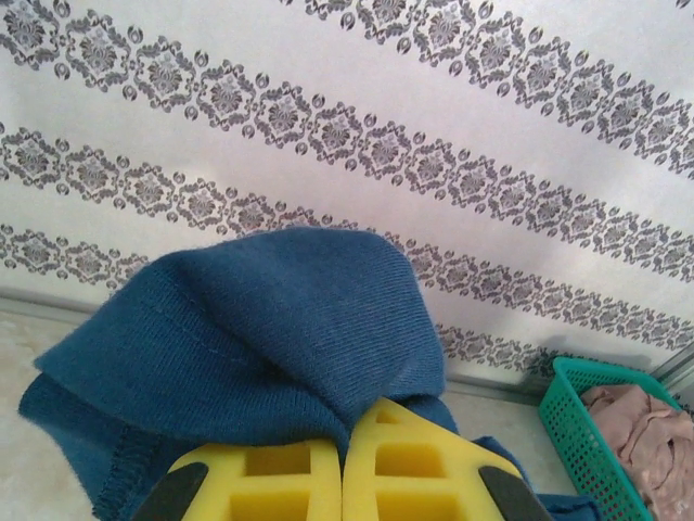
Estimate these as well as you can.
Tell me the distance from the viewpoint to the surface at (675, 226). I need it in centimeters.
58.7 cm
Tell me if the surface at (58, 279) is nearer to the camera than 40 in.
yep
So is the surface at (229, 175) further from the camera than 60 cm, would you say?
nope
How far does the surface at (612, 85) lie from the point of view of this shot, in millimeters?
455 mm
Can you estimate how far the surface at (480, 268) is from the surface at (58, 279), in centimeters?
57.3 cm
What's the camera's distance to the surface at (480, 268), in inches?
23.9 in
